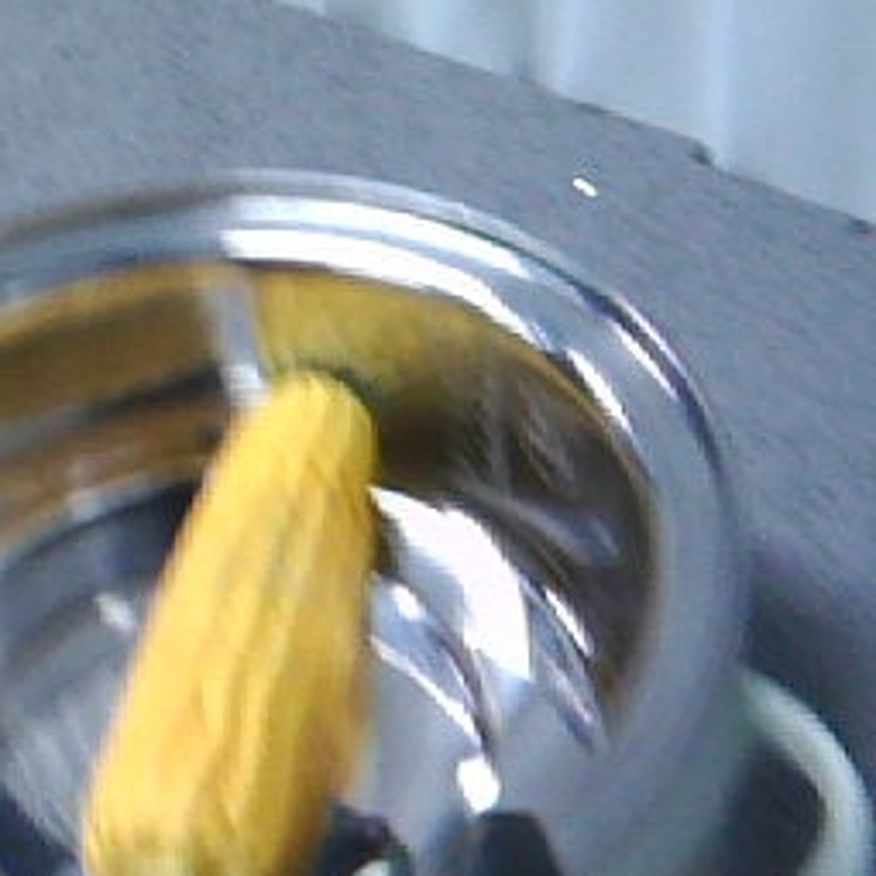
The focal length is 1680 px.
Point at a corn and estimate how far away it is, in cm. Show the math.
Location: (238, 730)
Edges: (149, 619), (364, 691)
Size in the image = √((364 − 149)² + (691 − 619)²) = 227 px
Real size ≈ 5.3 cm
Depth = focal length × real size / size in the image = 1680 × 5.3 / 227 = 39.2 cm
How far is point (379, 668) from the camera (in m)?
0.452
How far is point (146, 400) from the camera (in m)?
0.452
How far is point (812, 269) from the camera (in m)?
0.607
